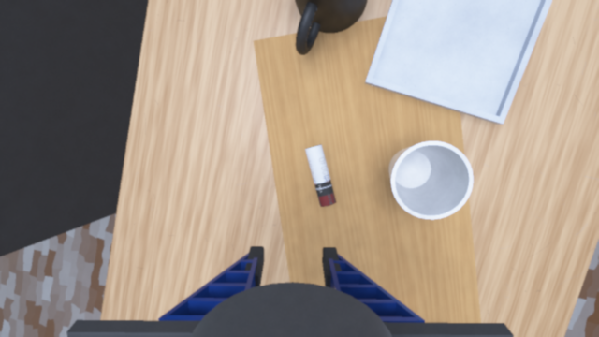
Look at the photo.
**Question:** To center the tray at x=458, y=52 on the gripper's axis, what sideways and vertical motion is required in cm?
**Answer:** right 16.6 cm, then up 9.3 cm

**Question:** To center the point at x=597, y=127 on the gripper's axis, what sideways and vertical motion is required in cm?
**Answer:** right 30.4 cm, then up 2.1 cm

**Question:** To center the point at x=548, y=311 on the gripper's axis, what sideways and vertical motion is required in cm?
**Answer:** right 27.3 cm, then down 17.2 cm

